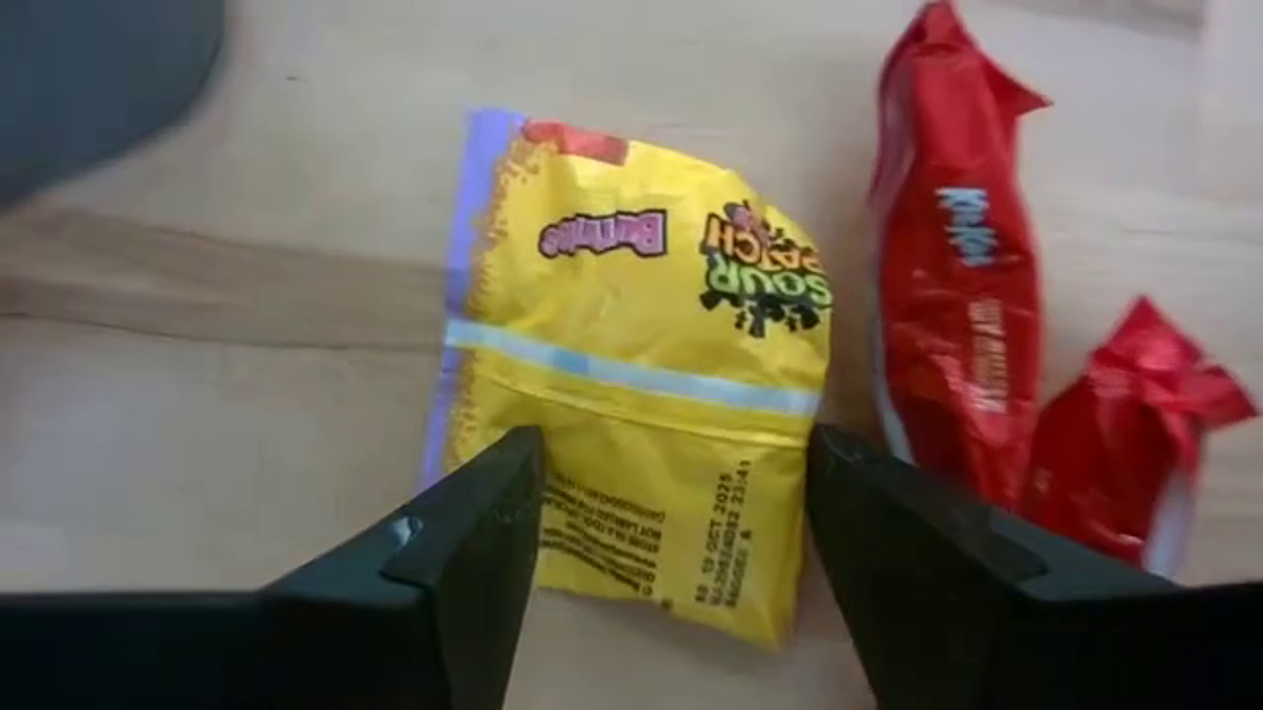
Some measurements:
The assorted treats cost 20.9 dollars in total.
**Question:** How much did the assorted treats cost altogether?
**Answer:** 20.9 dollars

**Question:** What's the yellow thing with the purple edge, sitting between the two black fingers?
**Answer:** a Sour Patch candy packet

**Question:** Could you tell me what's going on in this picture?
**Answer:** Two black gripper fingers are positioned around a yellow Sour Patch packet on a pale wooden surface, with red wrapped snacks lying to the right.

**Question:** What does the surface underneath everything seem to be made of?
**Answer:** wood

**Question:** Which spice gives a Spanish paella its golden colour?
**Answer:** saffron

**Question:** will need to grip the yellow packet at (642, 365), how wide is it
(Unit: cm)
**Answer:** 6.5cm, roughly.

